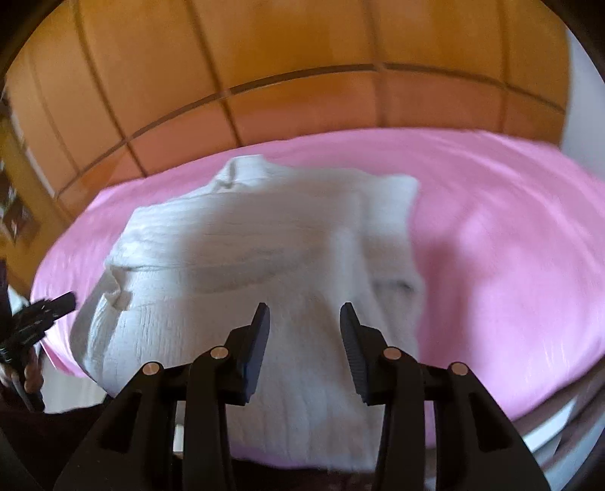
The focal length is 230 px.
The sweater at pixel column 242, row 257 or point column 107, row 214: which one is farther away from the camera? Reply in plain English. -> Point column 107, row 214 is further away.
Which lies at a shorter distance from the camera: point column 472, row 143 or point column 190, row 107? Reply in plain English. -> It looks like point column 472, row 143 is nearer.
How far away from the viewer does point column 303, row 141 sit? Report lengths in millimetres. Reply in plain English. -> Estimated at 468 mm.
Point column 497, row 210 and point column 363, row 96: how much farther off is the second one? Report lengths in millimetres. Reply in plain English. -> 233 mm, approximately.
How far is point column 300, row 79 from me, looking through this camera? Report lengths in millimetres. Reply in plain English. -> 431 mm, roughly.
